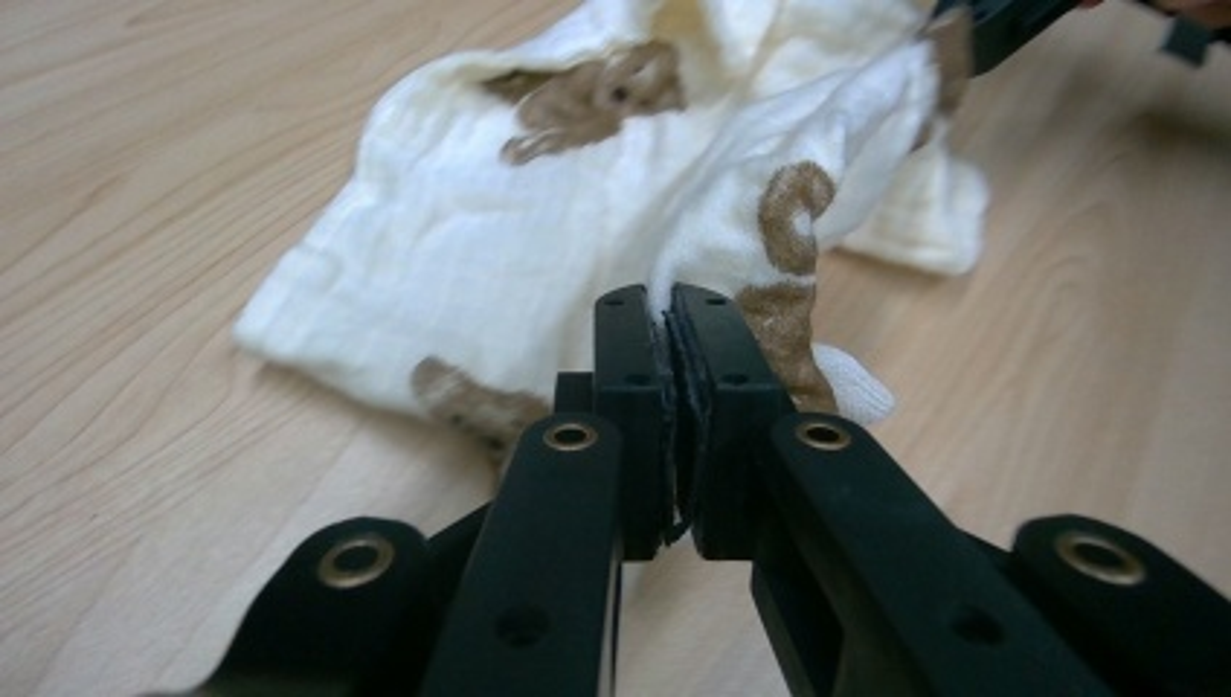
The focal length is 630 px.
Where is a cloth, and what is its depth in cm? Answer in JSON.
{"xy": [582, 219], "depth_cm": 19.4}
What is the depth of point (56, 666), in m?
0.117
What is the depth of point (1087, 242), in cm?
22.6
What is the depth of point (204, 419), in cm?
14.5
